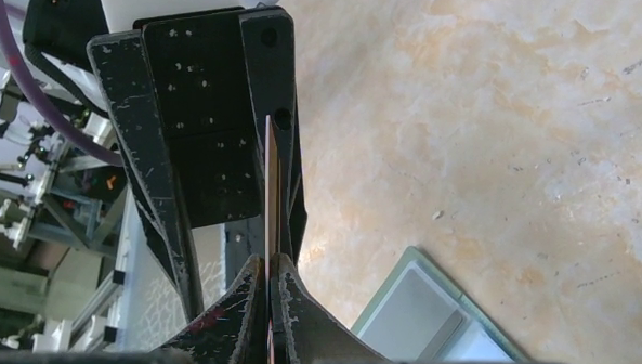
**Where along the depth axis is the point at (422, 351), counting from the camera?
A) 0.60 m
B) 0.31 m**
B

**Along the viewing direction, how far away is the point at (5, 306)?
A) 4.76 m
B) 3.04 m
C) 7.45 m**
A

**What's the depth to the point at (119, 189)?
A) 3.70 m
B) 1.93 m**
A

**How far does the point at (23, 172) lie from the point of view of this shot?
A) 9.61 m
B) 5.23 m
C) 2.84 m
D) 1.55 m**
C

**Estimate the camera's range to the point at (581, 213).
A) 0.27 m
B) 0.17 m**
A

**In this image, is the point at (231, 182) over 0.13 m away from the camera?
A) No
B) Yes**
B

